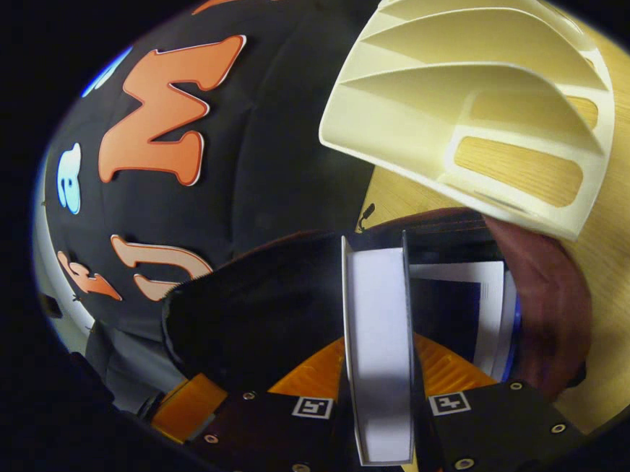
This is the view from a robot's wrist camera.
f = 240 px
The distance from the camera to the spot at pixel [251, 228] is 52 centimeters.
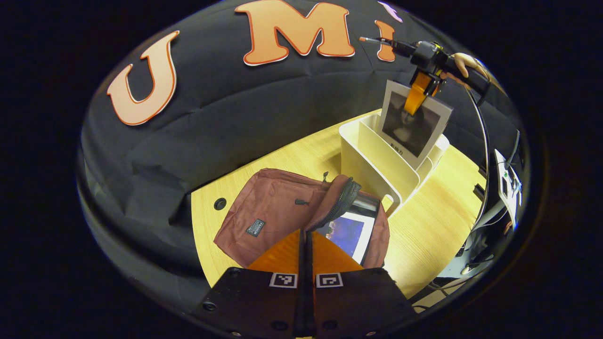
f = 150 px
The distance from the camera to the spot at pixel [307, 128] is 60 centimeters.
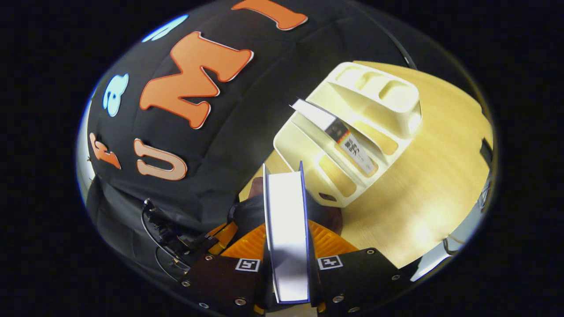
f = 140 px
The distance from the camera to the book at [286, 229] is 11 centimeters.
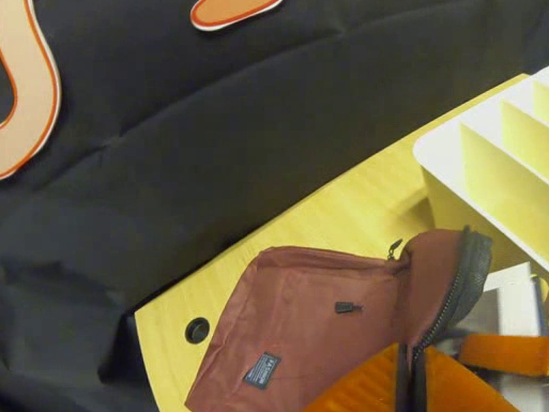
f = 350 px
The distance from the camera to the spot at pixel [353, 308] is 38 centimeters.
